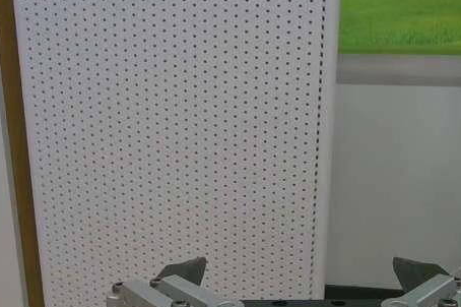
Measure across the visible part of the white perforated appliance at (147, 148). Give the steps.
Real size ≈ 53.6 cm
Edge pixels: (29, 148), (328, 148)
Size in pixels = 328 − 29 = 299 px
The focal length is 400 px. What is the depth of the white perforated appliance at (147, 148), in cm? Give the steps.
Distance from the camera = focal length × real size ÷ size in pixels = 400 × 53.6 ÷ 299 = 71.7 cm
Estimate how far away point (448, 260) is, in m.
1.222
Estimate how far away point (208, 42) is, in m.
0.649
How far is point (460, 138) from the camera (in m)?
1.144
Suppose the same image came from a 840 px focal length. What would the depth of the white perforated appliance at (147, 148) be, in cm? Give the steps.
Distance from the camera = focal length × real size ÷ size in pixels = 840 × 53.6 ÷ 299 = 150.6 cm
